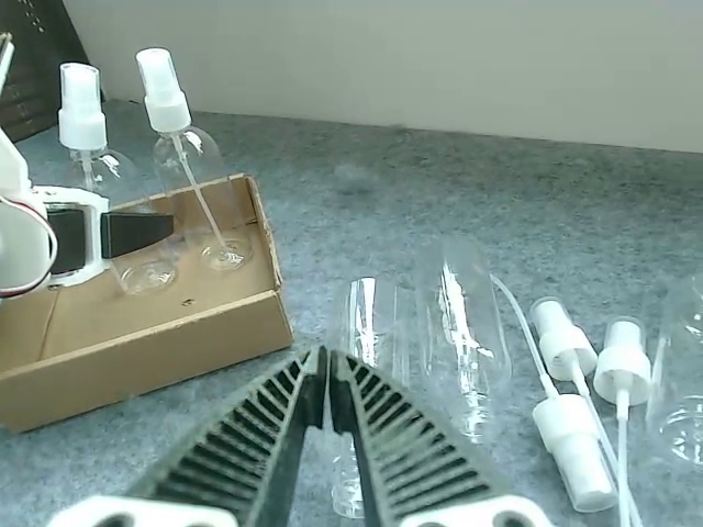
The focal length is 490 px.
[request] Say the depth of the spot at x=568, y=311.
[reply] approximately 10.8 in
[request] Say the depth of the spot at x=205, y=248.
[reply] approximately 13.3 in
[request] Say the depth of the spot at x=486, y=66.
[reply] approximately 16.5 in
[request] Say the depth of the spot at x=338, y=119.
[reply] approximately 20.6 in
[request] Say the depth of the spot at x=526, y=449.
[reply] approximately 8.5 in
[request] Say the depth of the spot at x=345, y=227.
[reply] approximately 14.6 in
